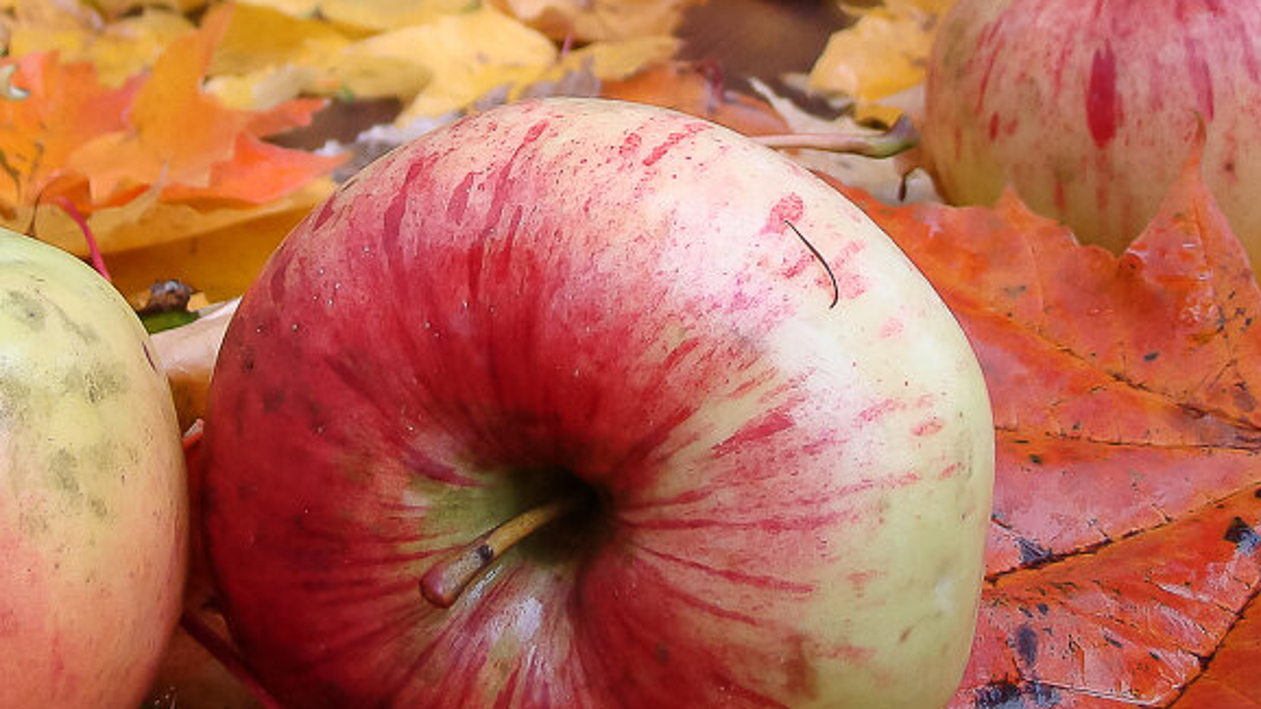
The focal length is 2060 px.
the red apple at 603,478 observed depth (cm):
20.6
3D distance between the red apple at 603,478 and the red maple leaf at 1218,570 (cm):
7.6
the red maple leaf at 1218,570 depth from viewpoint (cm):
23.2
distance from camera to pixel 1011,99 (cm):
30.7
pixel 845,426–pixel 797,539 distance (cm):
1.2
pixel 845,426 depth (from camera) (cm):
19.7
est. distance pixel 1054,705 to pixel 1011,99 (cm):
11.1
camera-to-pixel 797,539 distance (cm):
19.4
